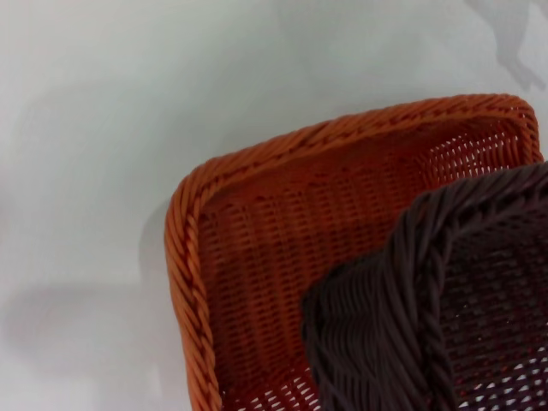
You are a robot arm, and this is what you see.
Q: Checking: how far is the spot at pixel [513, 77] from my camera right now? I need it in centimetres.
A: It's about 49.2 cm away.
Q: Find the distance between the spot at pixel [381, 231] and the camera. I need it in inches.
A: 15.8 in, roughly.
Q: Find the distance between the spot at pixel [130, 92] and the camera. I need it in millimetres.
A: Depth: 303 mm.
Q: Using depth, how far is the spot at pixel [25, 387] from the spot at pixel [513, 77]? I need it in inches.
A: Around 18.5 in, point to point.
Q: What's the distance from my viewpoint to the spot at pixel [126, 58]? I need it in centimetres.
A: Close to 30.0 cm.
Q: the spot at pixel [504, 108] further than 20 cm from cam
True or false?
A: True
